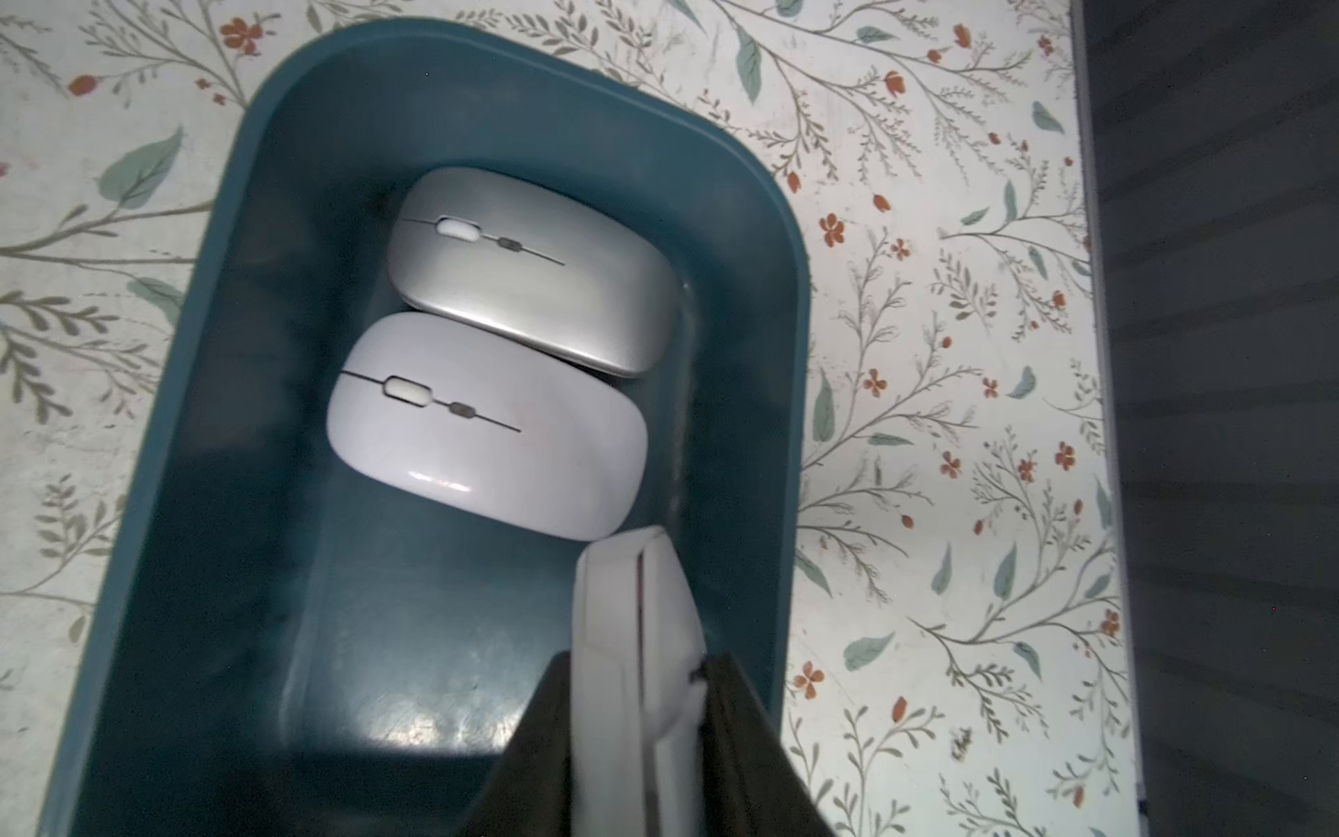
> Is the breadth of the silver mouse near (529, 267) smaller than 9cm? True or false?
true
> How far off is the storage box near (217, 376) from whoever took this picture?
11.3cm
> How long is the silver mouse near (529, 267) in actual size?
10.9cm
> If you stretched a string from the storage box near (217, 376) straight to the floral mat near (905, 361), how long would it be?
28.4cm
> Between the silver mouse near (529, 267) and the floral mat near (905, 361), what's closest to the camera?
the silver mouse
